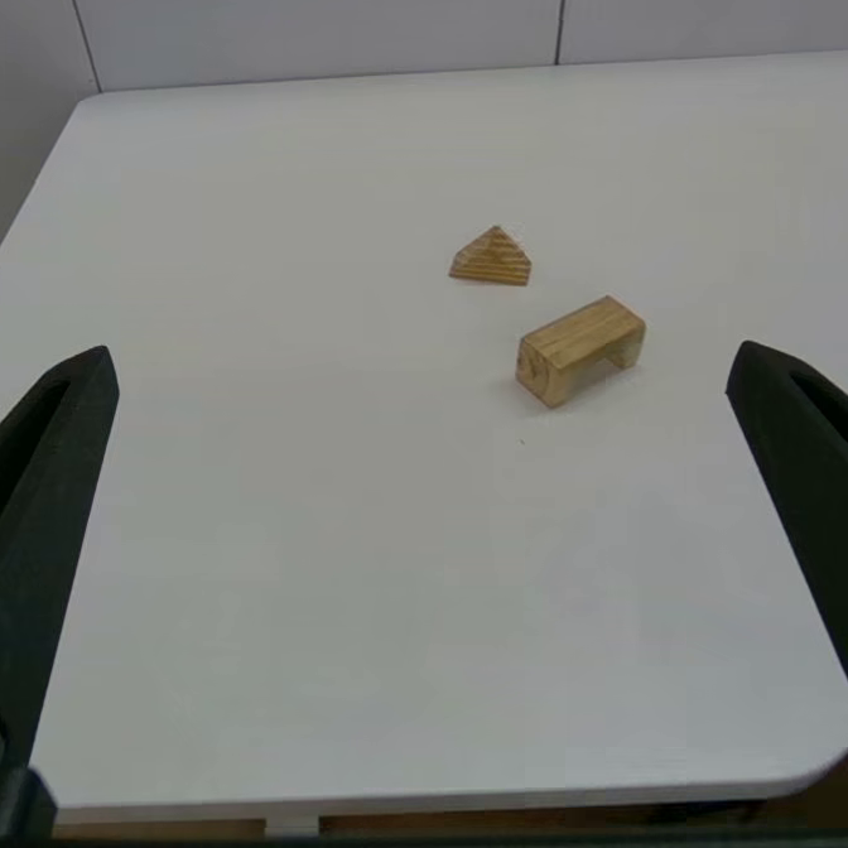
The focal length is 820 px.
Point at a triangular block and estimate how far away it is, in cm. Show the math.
Position in the image: (490, 259)
Opposite edges: (460, 250), (528, 258)
Span in the image = √((528 − 460)² + (258 − 250)²) = 68 px
True span ≈ 4.2 cm
Depth = focal length × true span ÷ span in the image = 820 × 4.2 ÷ 68 = 50.6 cm
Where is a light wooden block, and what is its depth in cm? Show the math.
Position in the image: (596, 335)
Opposite edges: (520, 382), (639, 317)
Span in the image = √((639 − 520)² + (382 − 317)²) = 136 px
True span ≈ 6.8 cm
Depth = focal length × true span ÷ span in the image = 820 × 6.8 ÷ 136 = 41.0 cm
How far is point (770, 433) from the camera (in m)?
0.112
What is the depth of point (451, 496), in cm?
37.9
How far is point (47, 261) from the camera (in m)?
0.530
